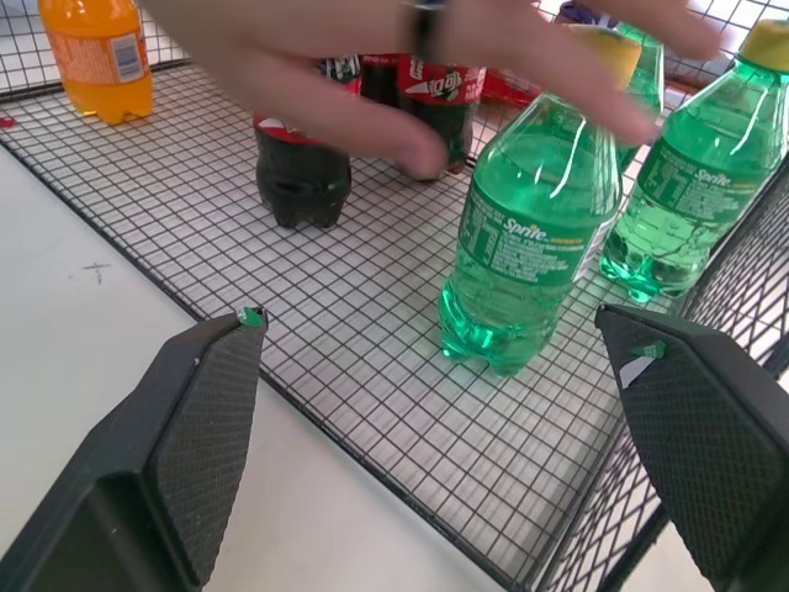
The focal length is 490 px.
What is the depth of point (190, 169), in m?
0.36
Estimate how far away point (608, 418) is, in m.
0.26
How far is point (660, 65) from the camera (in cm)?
26.7
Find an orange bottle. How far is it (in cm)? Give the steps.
Location: (94, 36)
Endpoints: (58, 66), (144, 49)
Apparent size = √((144 - 58)² + (66 - 49)²) = 88 px
Real size ≈ 6.0 cm
Depth = focal length × real size / apparent size = 490 × 6.0 / 88 = 33.4 cm
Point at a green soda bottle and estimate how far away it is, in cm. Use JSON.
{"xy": [544, 200], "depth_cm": 19.0}
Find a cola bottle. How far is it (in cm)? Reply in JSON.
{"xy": [302, 173], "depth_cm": 29.3}
